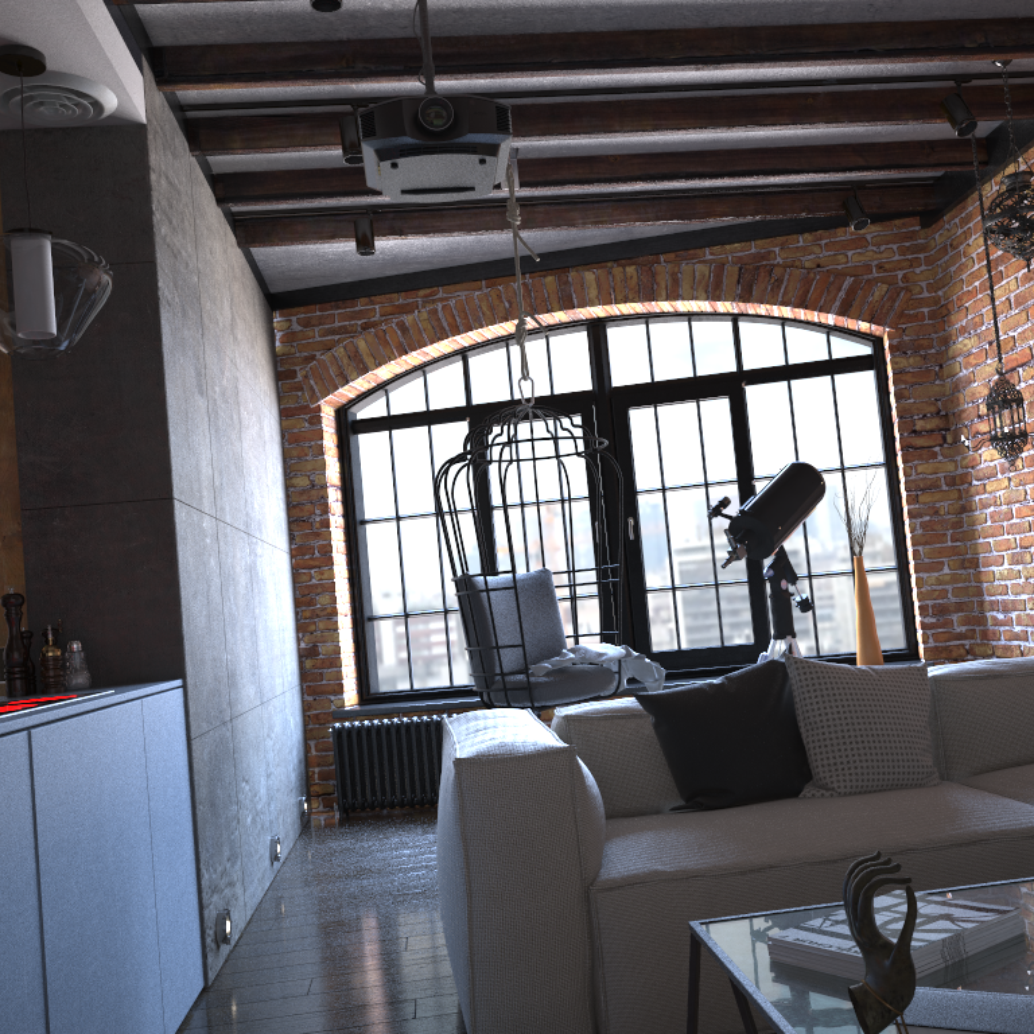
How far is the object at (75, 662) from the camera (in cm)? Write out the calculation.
Opposite edges: (72, 640), (79, 690)
Actual span ≈ 13.4 cm
Span in the image = √((79 − 72)² + (690 − 640)²) = 50 px
Focal length ≈ 1190 px
Distance from the camera = focal length × actual span ÷ span in the image = 1190 × 13.4 ÷ 50 = 318.9 cm
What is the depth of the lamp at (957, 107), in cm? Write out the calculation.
Opposite edges: (950, 93), (969, 136)
Actual span ≈ 17.1 cm
Span in the image = √((969 − 950)² + (136 − 93)²) = 47 px
Distance from the camera = focal length × actual span ÷ span in the image = 1190 × 17.1 ÷ 47 = 433.0 cm
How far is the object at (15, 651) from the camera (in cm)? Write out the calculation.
Opposite edges: (11, 589), (20, 697)
Actual span ≈ 28.1 cm
Span in the image = √((20 − 11)² + (697 − 589)²) = 108 px
Distance from the camera = focal length × actual span ÷ span in the image = 1190 × 28.1 ÷ 108 = 309.6 cm
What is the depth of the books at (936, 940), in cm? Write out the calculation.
Opposite edges: (770, 932), (1024, 943)
Actual span ≈ 36.8 cm
Span in the image = √((1024 − 770)² + (943 − 932)²) = 254 px
Distance from the camera = focal length × actual span ÷ span in the image = 1190 × 36.8 ÷ 254 = 172.4 cm
